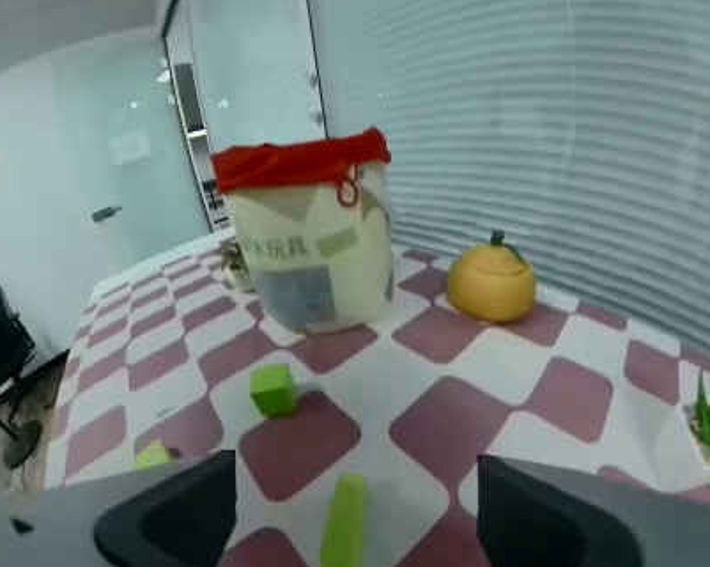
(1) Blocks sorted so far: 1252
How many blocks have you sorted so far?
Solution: 1252 blocks
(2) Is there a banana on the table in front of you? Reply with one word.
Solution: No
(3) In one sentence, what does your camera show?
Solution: My camera shows green blocks, a cream and red bag, a round orange-yellow pot and small plants on a checkered tabletop in a room with glass walls.
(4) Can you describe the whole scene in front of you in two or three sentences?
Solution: I see a table covered with a checkered cloth in white and dusty mauve, with a few bright green blocks near my gripper. Behind them stand a cream bag with a red top and a round orange-yellow pot with a dark green stem, and there are small potted plants at the sides. Glass partitions and a door with a dark handle are in the background.
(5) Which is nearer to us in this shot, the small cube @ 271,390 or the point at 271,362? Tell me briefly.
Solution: The small cube @ 271,390, it seems.
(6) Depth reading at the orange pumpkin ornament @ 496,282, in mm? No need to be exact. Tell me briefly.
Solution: About 253 millimeters.
